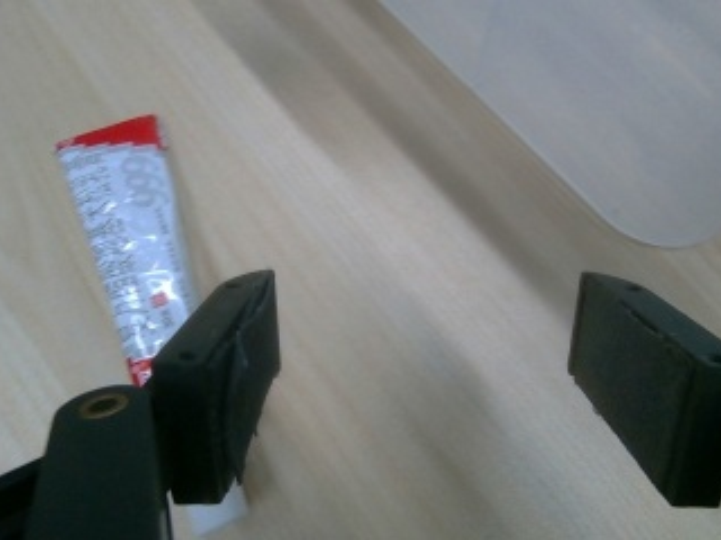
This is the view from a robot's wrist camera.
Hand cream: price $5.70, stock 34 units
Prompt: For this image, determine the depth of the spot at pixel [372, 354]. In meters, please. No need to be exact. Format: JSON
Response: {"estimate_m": 0.15}

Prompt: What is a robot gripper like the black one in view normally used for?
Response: It is used to grasp and hold objects so they can be picked up and moved.

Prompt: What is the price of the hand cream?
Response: $5.70

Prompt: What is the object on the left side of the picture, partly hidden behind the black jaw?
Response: A red and white tube

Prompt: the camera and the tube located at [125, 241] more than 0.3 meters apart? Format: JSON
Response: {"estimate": false}

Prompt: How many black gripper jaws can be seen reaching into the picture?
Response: There are two black gripper jaws.

